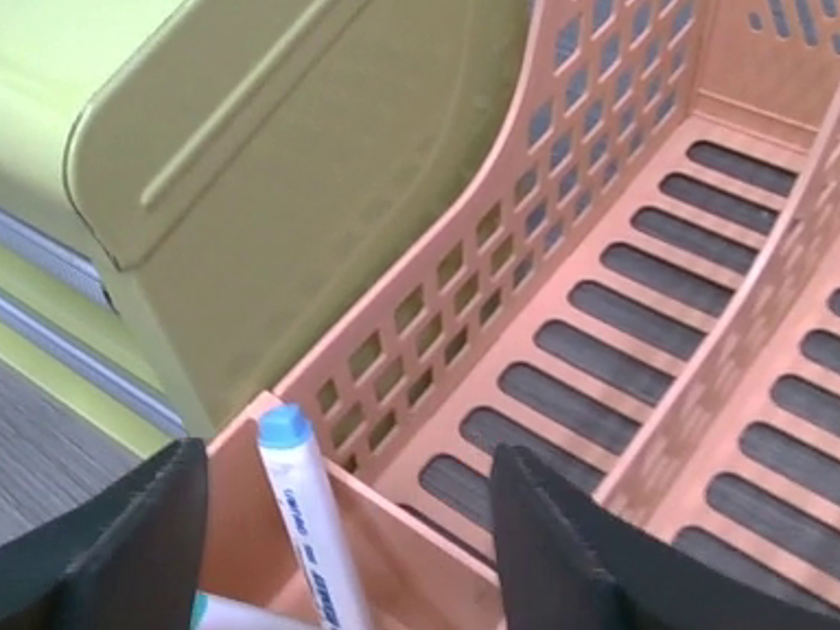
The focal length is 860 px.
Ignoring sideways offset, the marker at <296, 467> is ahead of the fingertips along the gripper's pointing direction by 0.5 in.
